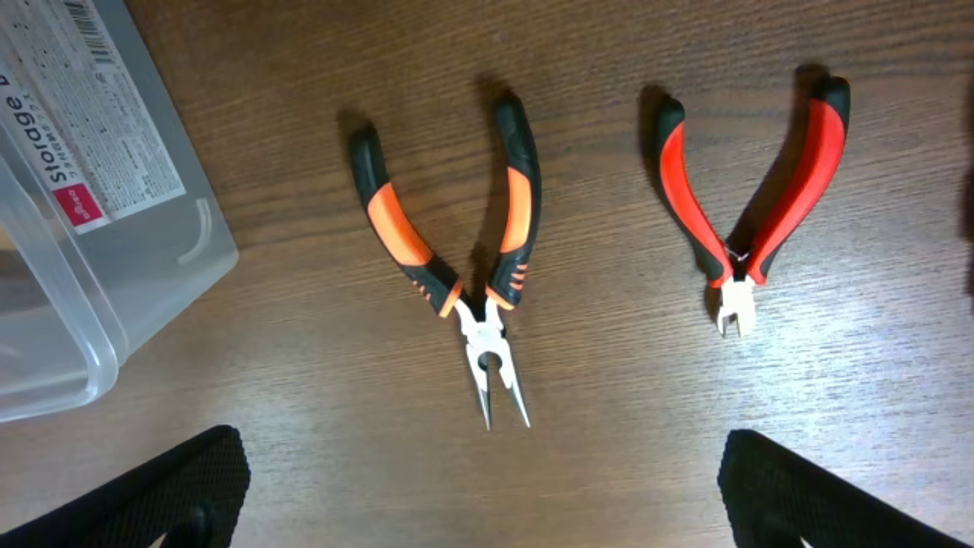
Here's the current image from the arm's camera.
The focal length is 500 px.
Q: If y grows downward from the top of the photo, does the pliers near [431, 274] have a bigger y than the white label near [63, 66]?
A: Yes
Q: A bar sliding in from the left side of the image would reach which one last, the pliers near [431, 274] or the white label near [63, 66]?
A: The pliers
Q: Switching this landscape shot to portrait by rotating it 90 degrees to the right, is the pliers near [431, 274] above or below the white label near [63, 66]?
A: Below
